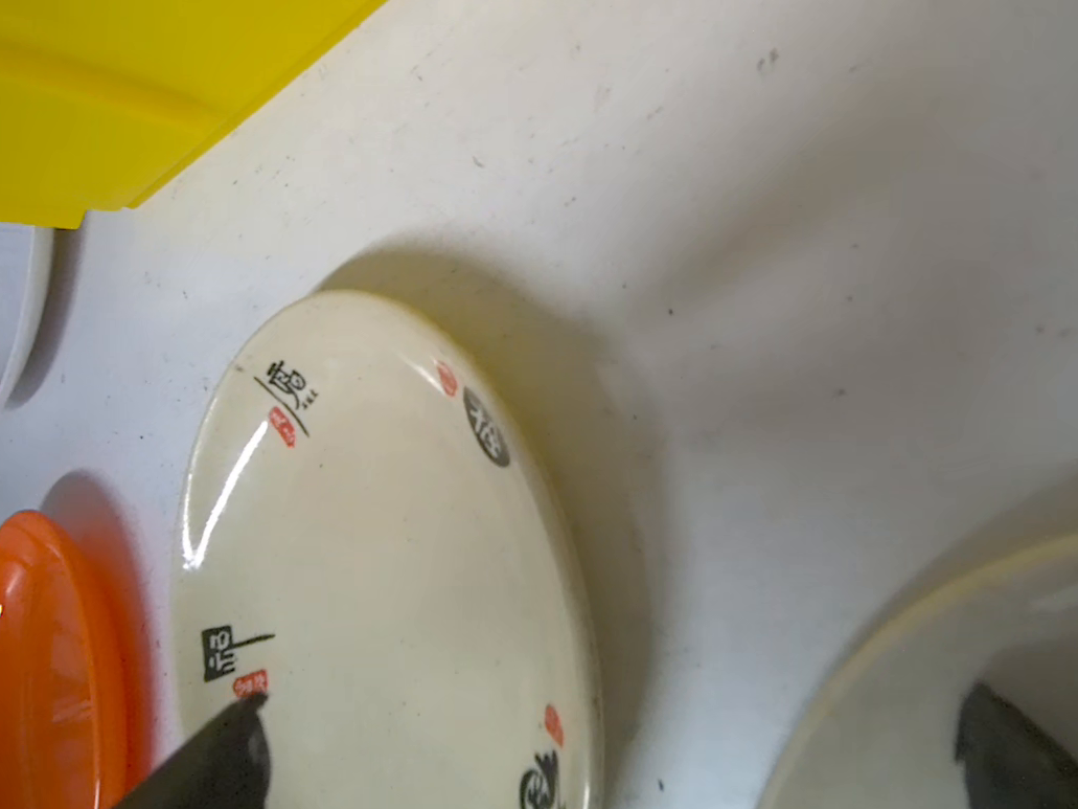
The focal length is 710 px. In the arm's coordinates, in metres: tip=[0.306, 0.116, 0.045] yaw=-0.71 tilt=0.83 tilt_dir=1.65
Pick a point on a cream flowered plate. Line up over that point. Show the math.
Cream flowered plate: pixel (403, 608)
Going straight down, the gripper lands at: (732, 659)
Error right in the picture ≈ -0.086 m
Error up in the picture ≈ -0.006 m (measured parallel to the ground, though from here the point appears above the landing spot)
Picture right, in the arm's axes = (cos(yaw), sin(yaw)) = (cos(-0.71), sin(-0.71)) = (0.758, -0.652)
Picture up, in the arm's axes = (-sin(yaw), cos(yaw)) = (0.652, 0.758)
Move = error right × picture right + error up × picture up = -0.086 × (0.758, -0.652) + (-0.006) × (0.652, 0.758) = (-0.069, 0.052) m
New position = tip + move = (0.306, 0.116) + (-0.069, 0.052) = (0.237, 0.168) m
Length of the move = √((-0.069)² + 0.052²) = 0.086 m
Lined up already (within 0.02 m)? 0.086 ≥ 0.02, so no
